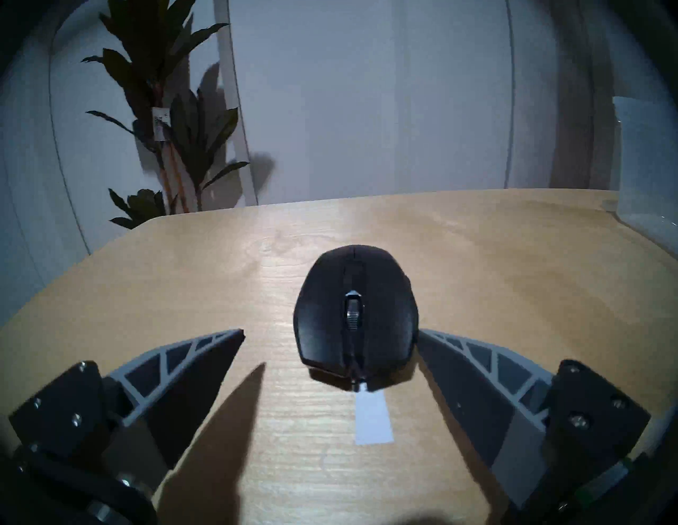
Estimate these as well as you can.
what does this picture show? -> A black computer mouse sits on a light wooden table between two gripper fingers, with a leafy plant and a pale wall behind.
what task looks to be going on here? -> The gripper looks to be lining up to grasp the computer mouse.
closer one? pixel 261,104 / pixel 351,314 -> pixel 351,314
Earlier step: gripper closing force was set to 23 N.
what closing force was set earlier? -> The closing force was set to 23 N.
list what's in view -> mouse, wooden table, plant, gripper fingers, white strip, clear plastic-looking item
